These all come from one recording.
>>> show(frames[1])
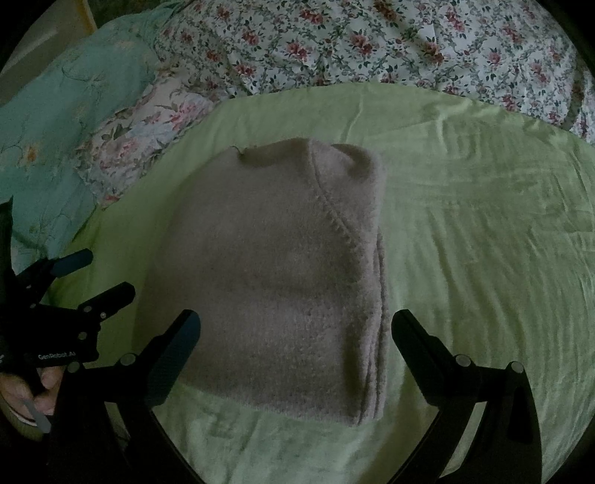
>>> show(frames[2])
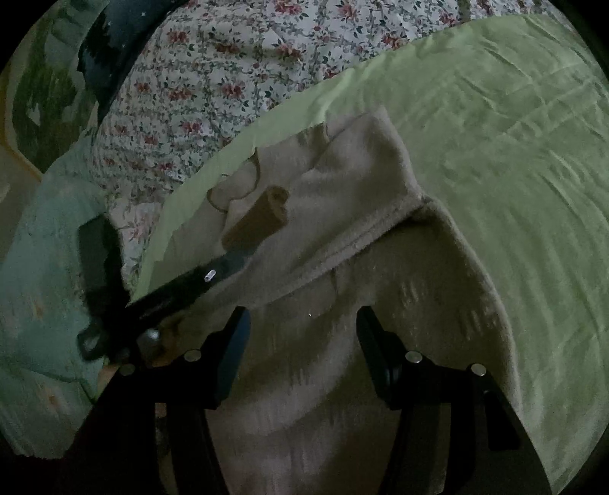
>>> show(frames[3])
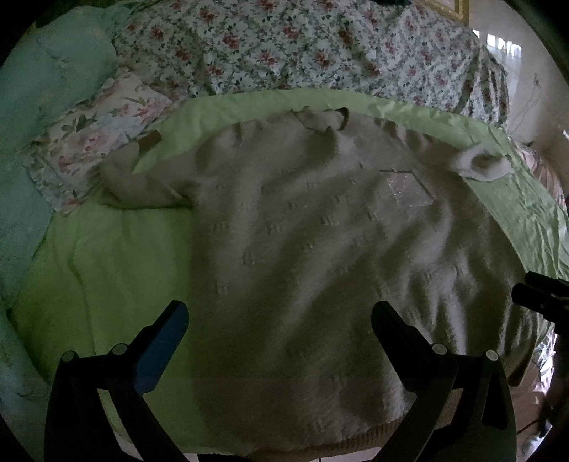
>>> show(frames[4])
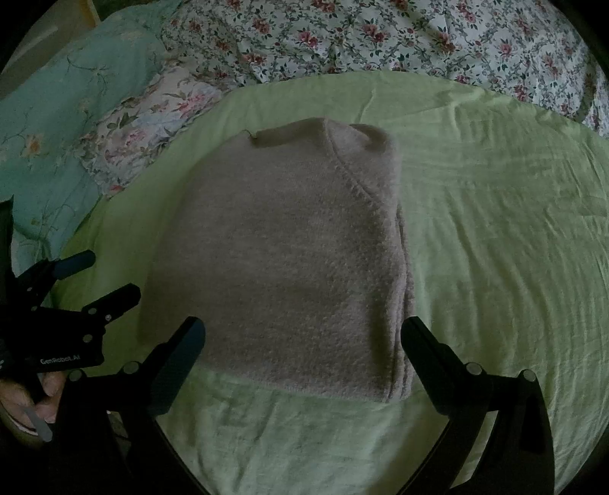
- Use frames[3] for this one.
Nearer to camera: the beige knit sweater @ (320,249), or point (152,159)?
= beige knit sweater @ (320,249)
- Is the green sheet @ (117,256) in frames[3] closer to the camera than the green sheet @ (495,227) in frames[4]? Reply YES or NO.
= NO
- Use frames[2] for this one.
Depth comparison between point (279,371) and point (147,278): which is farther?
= point (147,278)
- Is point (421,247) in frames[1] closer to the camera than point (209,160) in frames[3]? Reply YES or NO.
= YES
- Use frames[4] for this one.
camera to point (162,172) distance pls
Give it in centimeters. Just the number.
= 41.4
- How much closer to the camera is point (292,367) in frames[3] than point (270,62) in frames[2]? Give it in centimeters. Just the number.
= 16.0
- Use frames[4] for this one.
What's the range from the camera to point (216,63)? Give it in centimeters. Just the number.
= 46.0
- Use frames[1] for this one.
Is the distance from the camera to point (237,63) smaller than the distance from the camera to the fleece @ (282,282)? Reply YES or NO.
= NO
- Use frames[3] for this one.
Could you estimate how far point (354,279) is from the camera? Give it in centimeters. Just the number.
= 22.2
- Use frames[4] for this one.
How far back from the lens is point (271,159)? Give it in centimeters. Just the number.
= 21.1
